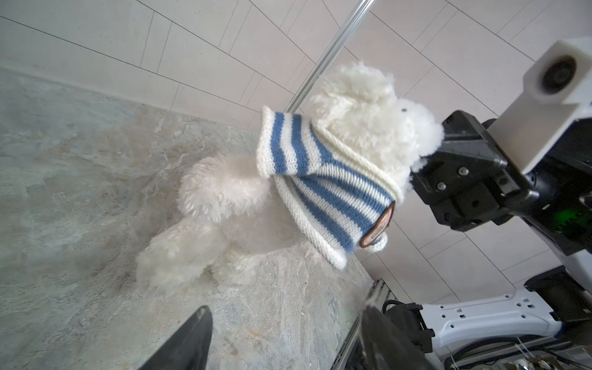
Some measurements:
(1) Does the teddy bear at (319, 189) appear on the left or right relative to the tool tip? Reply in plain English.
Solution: Right.
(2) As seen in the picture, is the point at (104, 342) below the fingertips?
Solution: Yes.
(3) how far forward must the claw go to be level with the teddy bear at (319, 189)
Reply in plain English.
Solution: The teddy bear at (319, 189): 74 mm.
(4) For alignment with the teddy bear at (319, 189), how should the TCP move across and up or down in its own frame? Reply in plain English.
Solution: The gripper should go 26 mm right and 25 mm up.
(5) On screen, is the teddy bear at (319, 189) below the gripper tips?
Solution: No.
